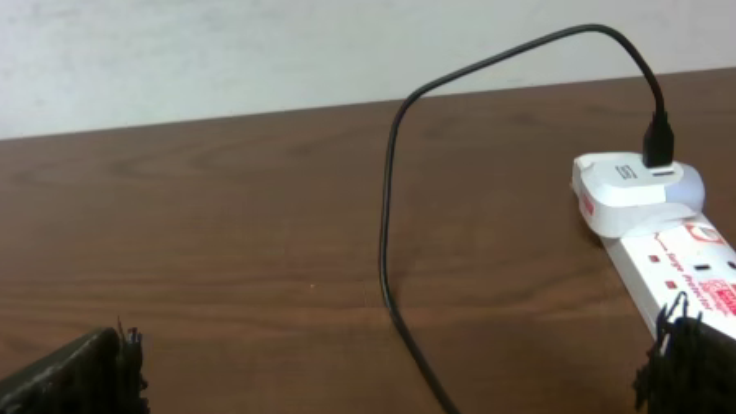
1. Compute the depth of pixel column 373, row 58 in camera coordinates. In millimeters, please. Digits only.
592
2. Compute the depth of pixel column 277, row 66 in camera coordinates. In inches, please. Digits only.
24
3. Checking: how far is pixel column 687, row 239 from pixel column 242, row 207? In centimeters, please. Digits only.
34
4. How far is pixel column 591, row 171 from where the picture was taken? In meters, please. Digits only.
0.34
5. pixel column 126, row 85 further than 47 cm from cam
yes
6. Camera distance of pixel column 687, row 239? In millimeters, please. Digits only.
318
